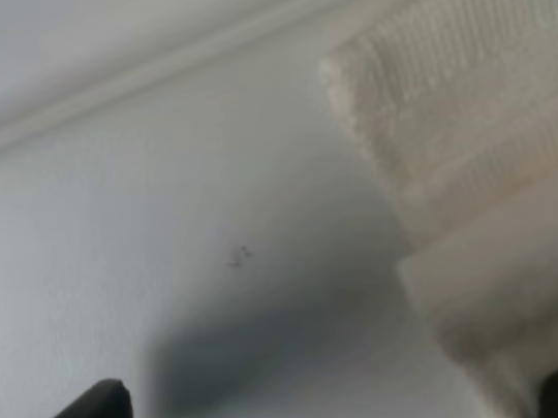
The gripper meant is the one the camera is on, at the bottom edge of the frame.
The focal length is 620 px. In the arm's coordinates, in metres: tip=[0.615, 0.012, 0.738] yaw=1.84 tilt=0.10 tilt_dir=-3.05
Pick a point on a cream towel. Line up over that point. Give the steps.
Cream towel: pixel (501, 172)
Spot straight below the gripper: (327, 400)
Error right in the image ~ 0.030 m
Error up in the image ~ 0.046 m
Image right, in the arm's axes = (cos(yaw), sin(yaw)) = (cos(1.84), sin(1.84)) = (-0.266, 0.964)
Image up, in the arm's axes = (-sin(yaw), cos(yaw)) = (-0.964, -0.266)
Move = error right * image right + error up * image up = 0.030 * (-0.266, 0.964) + 0.046 * (-0.964, -0.266) = (-0.052, 0.017) m
Goal = tip + move = (0.615, 0.012) + (-0.052, 0.017) = (0.563, 0.029) m
Distance to move = sqrt((-0.052)**2 + 0.017**2) = 0.055 m
Lined up before the move (within 0.02 m)? 0.055 >= 0.02, so no
